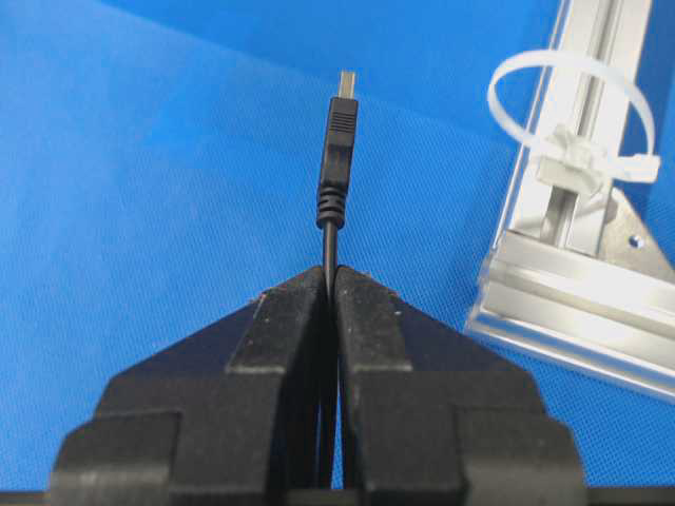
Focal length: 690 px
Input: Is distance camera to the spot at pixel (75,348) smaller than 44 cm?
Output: yes
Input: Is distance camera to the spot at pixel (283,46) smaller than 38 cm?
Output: yes
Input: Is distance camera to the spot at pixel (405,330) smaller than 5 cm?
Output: no
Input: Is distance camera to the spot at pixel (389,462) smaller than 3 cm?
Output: no
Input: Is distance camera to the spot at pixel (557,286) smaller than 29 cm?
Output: yes
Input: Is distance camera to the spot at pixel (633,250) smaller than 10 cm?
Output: no
